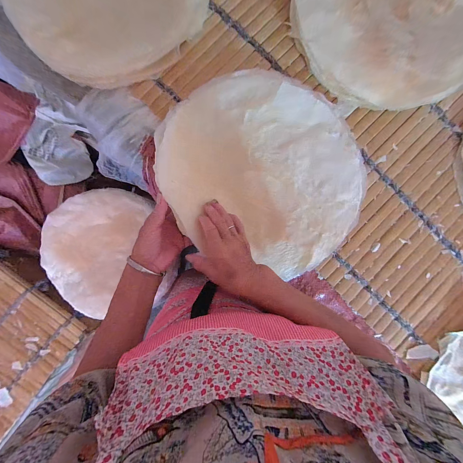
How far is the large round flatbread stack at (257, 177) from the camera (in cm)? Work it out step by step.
Opposite edges: (155, 174), (367, 174)
True size ~ 36.4 cm
Size in the image = 367 - 155 = 212 px
Focal length ~ 210 px
Depth = focal length * true size / size in the image = 210 * 36.4 / 212 = 36.1 cm
